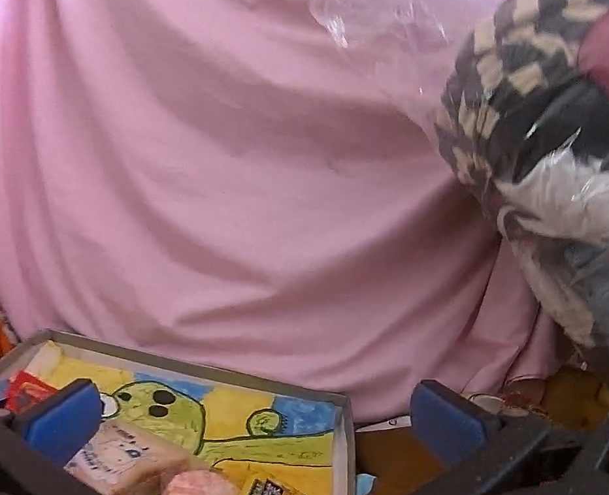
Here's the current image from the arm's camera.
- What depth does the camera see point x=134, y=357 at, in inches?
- 19.5 inches
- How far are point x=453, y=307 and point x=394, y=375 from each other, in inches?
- 4.2 inches
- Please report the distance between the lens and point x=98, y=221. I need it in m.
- 0.498 meters
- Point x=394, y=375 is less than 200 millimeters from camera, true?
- Nope
